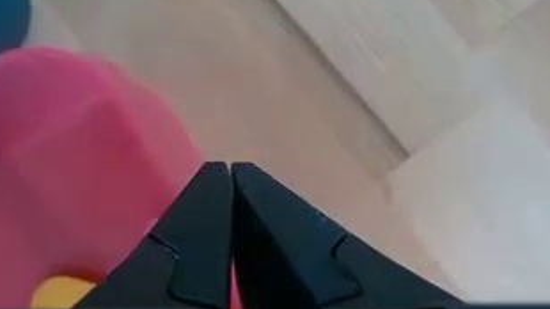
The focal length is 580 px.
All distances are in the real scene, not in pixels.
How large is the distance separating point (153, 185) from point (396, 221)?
2.84 inches

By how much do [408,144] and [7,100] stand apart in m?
0.120

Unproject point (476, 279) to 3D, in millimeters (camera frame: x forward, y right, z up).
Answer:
(180, 56, -35)

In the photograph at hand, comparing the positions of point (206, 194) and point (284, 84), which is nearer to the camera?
point (206, 194)

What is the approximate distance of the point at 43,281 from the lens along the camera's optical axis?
182 mm

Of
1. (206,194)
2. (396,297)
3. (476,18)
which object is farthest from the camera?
(476,18)

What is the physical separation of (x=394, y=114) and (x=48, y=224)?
111 millimetres

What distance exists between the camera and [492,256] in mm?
179

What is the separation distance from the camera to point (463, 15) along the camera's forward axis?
16.8 cm

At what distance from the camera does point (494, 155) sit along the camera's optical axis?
0.571 ft

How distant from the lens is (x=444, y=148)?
0.174 m

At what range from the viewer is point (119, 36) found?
0.171 meters

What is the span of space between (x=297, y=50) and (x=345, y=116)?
2.4cm

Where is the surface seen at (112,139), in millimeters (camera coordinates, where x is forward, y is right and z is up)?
(174, -50, 5)

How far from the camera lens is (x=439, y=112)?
17.2cm

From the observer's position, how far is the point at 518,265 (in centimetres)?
17.9

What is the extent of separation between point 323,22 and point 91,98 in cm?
7.3

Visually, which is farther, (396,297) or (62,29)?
(62,29)

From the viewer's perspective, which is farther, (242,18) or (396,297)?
(242,18)

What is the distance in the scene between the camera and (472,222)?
0.581 feet

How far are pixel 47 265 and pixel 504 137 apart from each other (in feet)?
0.468

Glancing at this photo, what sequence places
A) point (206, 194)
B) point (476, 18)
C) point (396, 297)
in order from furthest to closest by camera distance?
point (476, 18)
point (206, 194)
point (396, 297)

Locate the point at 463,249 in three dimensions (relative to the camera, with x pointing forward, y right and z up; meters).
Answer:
(0.178, 0.053, -0.026)
